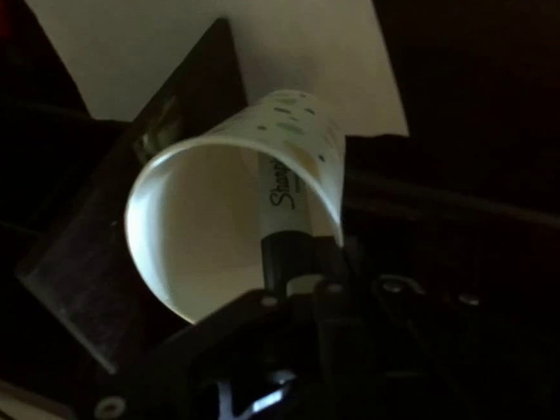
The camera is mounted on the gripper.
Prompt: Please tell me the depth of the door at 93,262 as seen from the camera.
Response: 230 mm

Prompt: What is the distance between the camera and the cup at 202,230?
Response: 207 mm

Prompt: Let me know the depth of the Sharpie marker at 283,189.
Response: 181 mm

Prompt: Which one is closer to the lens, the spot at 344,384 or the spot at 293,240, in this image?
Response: the spot at 344,384

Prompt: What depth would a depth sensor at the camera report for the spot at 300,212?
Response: 172 mm

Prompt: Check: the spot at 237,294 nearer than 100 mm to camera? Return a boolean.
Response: false

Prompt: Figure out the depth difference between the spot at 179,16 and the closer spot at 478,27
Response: 56 mm

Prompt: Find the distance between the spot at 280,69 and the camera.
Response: 349 mm

